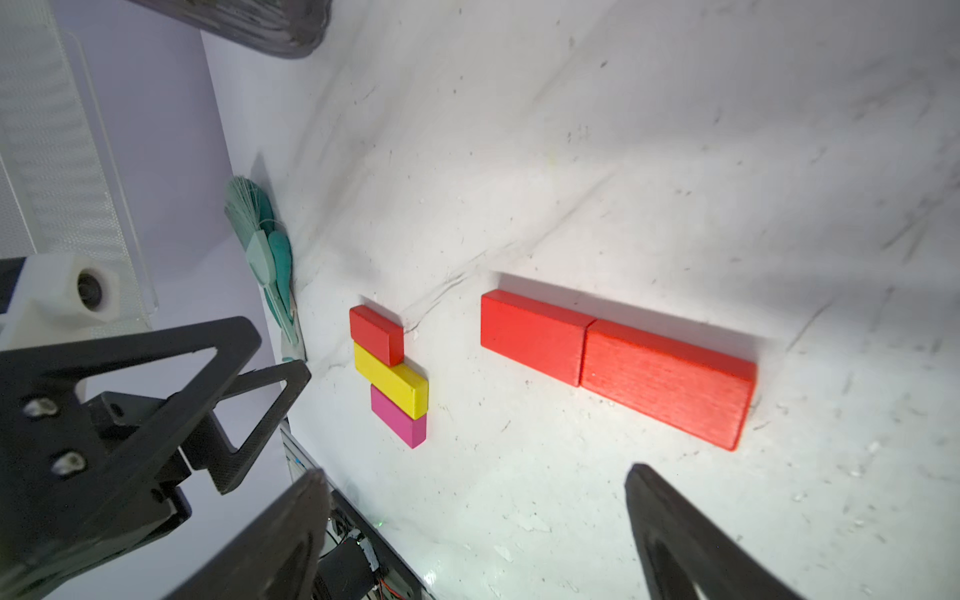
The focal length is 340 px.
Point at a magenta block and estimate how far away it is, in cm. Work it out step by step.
Pixel: (411, 430)
Edges: (371, 385), (425, 438)
Size in pixels = sqrt((425 - 371)**2 + (438 - 385)**2) = 76 px
Actual size ~ 6.5 cm
Distance from the camera = focal length * actual size / size in pixels = 340 * 6.5 / 76 = 29.1 cm
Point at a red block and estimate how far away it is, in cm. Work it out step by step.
Pixel: (685, 384)
Edges: (653, 417), (676, 341)
Size in pixels = sqrt((676 - 653)**2 + (417 - 341)**2) = 79 px
Actual size ~ 3.1 cm
Distance from the camera = focal length * actual size / size in pixels = 340 * 3.1 / 79 = 13.3 cm
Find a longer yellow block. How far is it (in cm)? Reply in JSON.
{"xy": [398, 380], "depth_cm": 26.8}
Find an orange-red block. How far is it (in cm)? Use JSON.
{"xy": [375, 332], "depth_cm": 27.6}
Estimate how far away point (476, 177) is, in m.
0.19
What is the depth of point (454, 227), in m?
0.21
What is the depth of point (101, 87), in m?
0.41
